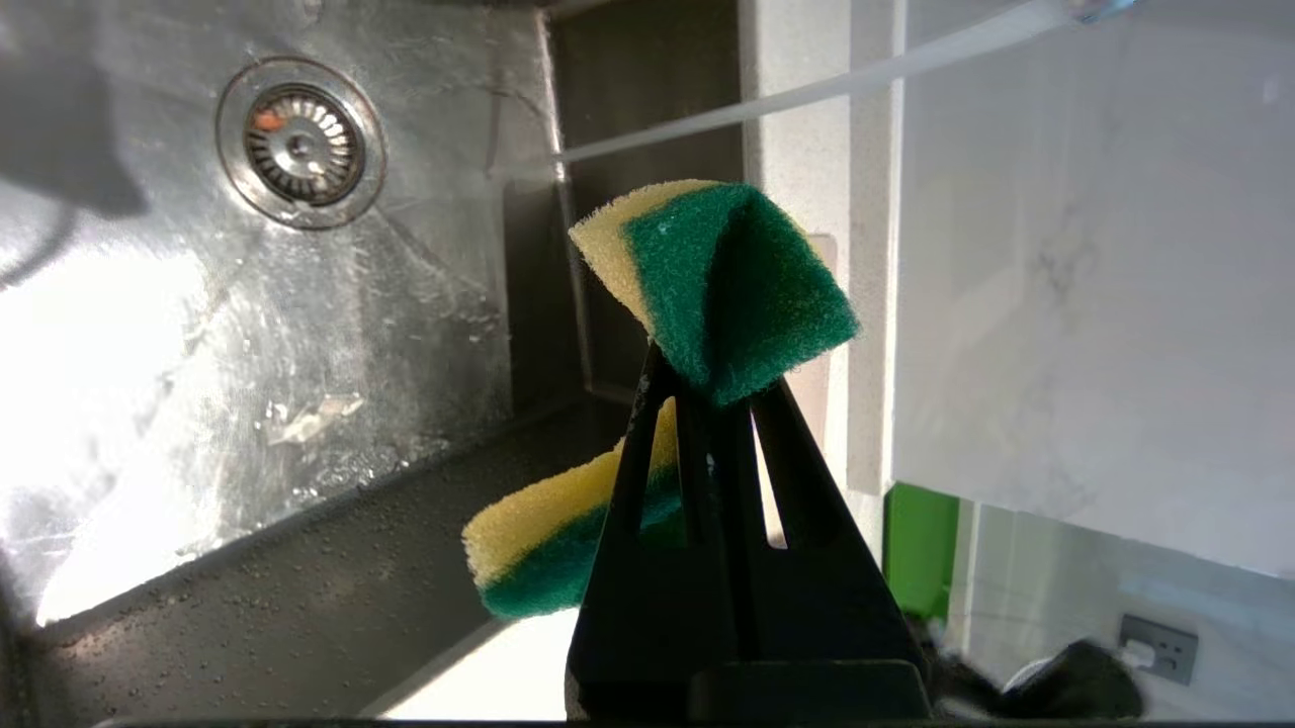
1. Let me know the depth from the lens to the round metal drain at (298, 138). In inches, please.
18.6 inches
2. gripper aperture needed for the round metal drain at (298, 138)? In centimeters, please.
11.2 centimeters
